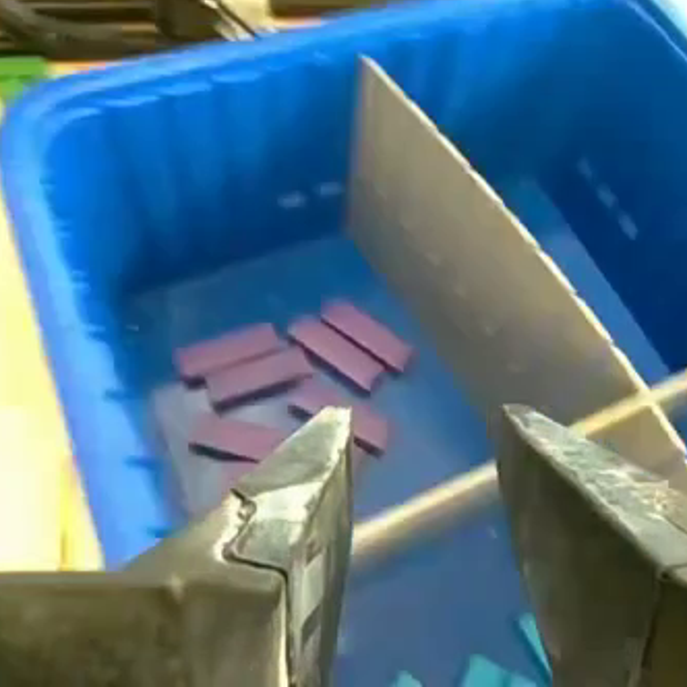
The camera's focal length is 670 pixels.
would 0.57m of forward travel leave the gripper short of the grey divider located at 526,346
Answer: no
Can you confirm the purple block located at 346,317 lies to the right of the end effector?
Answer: no
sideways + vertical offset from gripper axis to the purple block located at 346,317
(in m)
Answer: left 0.03 / down 0.13
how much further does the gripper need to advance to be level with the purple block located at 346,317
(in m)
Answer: 0.40
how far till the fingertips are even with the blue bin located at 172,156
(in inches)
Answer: 13
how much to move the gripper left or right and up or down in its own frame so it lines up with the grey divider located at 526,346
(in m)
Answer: right 0.09 / down 0.11
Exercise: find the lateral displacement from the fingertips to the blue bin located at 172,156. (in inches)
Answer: left 5
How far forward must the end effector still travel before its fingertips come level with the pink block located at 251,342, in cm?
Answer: 38
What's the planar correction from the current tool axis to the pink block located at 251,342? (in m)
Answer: left 0.10 / down 0.14
